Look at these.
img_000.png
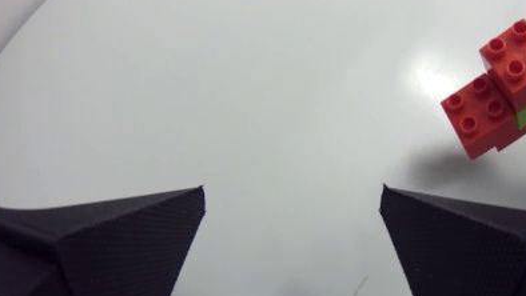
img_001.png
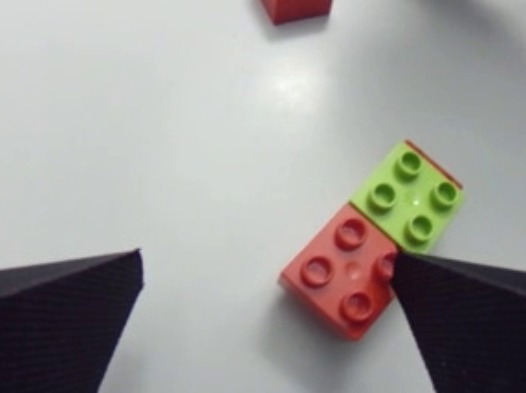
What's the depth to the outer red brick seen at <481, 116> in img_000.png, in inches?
About 4.6 inches from the camera.
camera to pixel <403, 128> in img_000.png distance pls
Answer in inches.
It's about 7.0 inches away.
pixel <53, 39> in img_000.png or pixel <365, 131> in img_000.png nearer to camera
Pretty sure it's pixel <365, 131> in img_000.png.
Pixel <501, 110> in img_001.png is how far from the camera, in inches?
Roughly 7.1 inches.
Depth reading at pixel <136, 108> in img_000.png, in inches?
It's roughly 8.9 inches from the lens.
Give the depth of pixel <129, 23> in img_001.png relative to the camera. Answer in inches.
The camera is 7.5 inches from pixel <129, 23> in img_001.png.
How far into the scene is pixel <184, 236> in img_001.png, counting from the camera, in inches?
Its depth is about 6.0 inches.
